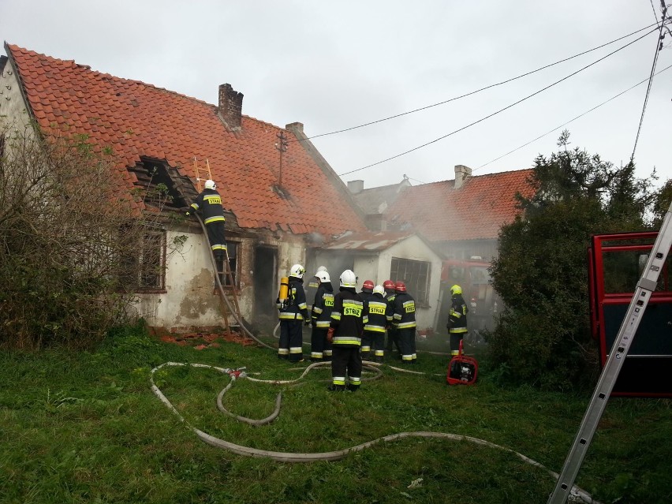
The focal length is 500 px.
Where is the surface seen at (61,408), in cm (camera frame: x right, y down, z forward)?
(-303, 172, 550)

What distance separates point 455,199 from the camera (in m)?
24.4

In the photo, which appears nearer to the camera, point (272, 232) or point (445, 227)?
point (272, 232)

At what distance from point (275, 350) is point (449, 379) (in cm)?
409

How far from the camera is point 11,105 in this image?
1257 centimetres

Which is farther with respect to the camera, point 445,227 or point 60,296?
point 445,227

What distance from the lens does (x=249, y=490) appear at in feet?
13.3

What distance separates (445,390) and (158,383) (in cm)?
442

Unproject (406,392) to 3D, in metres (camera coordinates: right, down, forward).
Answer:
(1.11, 2.21, 7.84)

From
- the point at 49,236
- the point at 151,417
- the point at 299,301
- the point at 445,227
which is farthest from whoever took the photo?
the point at 445,227

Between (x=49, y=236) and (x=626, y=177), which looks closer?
(x=49, y=236)

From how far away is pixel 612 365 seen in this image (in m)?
3.07

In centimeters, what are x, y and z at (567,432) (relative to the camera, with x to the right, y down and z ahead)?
(283, 221, 609)

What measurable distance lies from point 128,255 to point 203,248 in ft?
11.3

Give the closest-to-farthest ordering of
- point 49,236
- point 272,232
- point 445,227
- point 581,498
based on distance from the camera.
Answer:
point 581,498, point 49,236, point 272,232, point 445,227

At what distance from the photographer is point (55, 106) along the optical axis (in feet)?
40.1

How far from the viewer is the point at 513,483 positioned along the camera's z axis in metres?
4.43

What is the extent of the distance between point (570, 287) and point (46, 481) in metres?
7.72

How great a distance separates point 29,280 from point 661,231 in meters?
7.80

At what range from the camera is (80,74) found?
14.2m

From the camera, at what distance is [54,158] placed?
7.79 metres

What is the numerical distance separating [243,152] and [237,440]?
12516 millimetres

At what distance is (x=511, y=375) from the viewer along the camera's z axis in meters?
8.66
